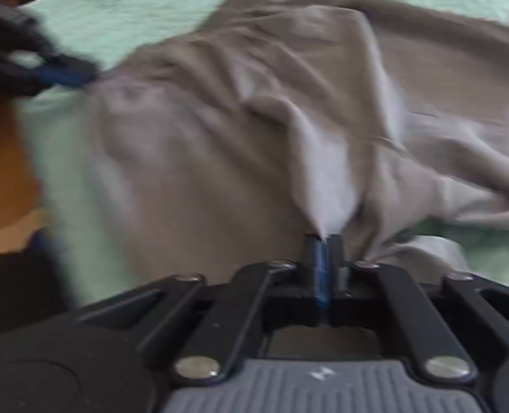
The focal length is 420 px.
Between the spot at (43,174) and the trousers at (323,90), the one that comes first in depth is the trousers at (323,90).
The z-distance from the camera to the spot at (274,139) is 8.5 inches.
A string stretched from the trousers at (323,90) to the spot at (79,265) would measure 6.7 inches.
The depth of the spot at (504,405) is 1.9 inches.
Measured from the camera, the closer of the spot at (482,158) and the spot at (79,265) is the spot at (482,158).
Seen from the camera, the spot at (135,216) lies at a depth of 8.3 inches.
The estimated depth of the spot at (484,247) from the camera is 6.4 inches.
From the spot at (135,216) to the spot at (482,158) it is 6.8 inches.
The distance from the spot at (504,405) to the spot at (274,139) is 7.2 inches.
